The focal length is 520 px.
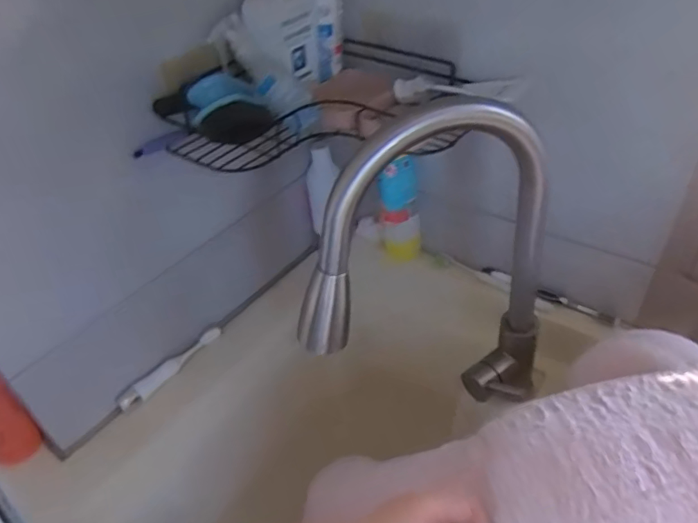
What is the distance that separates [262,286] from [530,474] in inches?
22.10

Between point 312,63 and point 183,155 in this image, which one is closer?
point 183,155

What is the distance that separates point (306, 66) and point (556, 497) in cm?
53.6

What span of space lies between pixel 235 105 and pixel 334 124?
131mm

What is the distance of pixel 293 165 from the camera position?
0.802 metres

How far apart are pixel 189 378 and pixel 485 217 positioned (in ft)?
1.563

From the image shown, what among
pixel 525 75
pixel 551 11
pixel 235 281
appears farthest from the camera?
pixel 235 281

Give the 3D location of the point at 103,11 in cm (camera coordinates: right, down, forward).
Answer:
(-30.3, -30.8, 63.4)

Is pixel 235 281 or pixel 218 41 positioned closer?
pixel 218 41

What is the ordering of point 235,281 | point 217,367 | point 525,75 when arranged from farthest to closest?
point 235,281
point 217,367
point 525,75

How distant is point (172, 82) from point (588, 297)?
59.3 cm

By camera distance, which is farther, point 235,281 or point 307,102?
point 235,281

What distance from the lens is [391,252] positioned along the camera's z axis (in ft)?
2.747

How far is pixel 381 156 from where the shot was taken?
1.398 feet

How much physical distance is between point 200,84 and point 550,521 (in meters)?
0.478

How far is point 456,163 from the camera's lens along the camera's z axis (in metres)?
0.730

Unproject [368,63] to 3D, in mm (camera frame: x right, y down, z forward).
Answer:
(24, -263, 698)

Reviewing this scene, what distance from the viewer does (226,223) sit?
2.457ft

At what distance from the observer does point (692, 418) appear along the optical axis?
37.6 cm

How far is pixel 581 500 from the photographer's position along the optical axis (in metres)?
0.347

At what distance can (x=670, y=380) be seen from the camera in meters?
0.435

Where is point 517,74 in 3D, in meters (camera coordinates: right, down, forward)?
(0.181, -0.202, 0.573)

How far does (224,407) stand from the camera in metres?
0.737
